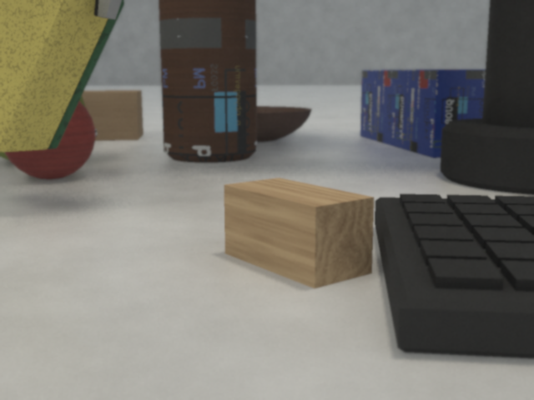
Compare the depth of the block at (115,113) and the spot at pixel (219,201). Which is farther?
the block at (115,113)
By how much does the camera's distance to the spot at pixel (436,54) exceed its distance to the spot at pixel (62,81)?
114.9 in
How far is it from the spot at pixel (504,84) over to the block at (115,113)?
15.3 in
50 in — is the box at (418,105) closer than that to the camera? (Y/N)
Y
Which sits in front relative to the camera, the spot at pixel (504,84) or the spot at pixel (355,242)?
the spot at pixel (355,242)
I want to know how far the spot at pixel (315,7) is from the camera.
126.4 in
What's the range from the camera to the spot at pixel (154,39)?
129.3 in
